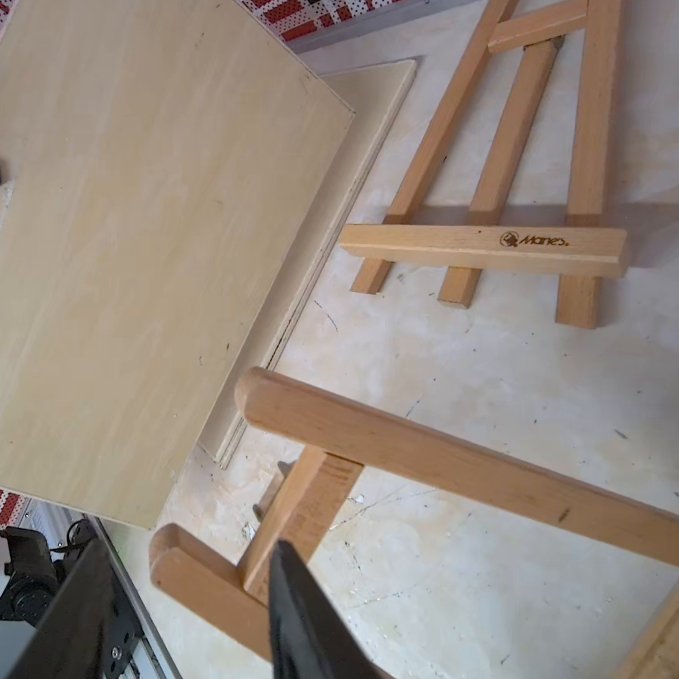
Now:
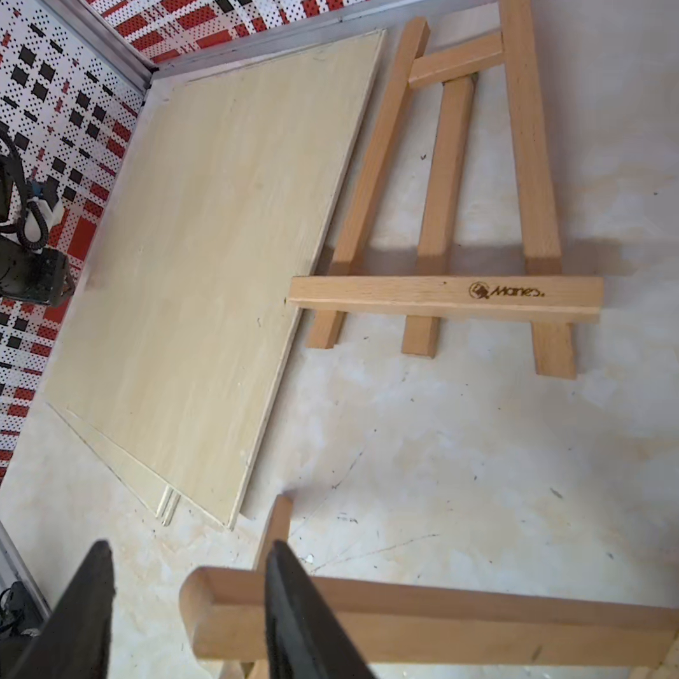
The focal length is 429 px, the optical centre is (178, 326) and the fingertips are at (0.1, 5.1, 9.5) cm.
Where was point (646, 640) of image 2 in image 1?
out of view
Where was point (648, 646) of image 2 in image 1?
out of view
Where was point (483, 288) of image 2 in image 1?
[513, 237]
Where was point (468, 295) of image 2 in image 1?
[498, 243]
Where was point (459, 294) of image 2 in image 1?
[491, 242]
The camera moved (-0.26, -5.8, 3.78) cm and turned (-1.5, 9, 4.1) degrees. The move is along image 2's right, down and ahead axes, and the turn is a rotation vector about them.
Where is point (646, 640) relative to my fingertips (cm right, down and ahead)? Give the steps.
Match in image 1: out of view, so can't triangulate
Depth by eye ≈ 18.2 cm
Right of the camera ≈ 20.0 cm
Down from the camera ≈ 12.5 cm
Offset = (right, down, depth) - fingertips = (20.0, 12.5, 18.2) - (0.1, 5.1, 9.5) = (19.9, 7.4, 8.7) cm
Between the fingers? no
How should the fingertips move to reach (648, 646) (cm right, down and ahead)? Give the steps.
Match in image 1: out of view, so can't triangulate
Depth by eye ≈ 18.3 cm
Right of the camera ≈ 20.1 cm
Down from the camera ≈ 12.8 cm
Offset = (right, down, depth) - fingertips = (20.1, 12.8, 18.3) - (0.1, 5.1, 9.5) = (20.0, 7.7, 8.8) cm
Between the fingers? no
